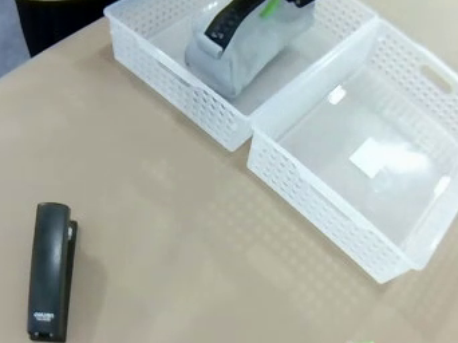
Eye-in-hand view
What size is the black stapler at x=54, y=248 along its longest edge? Report lengths in cm. -> ~11.8 cm
Please report the distance between the lens and the black stapler at x=54, y=248. Report lengths in cm. -> ~40.1 cm
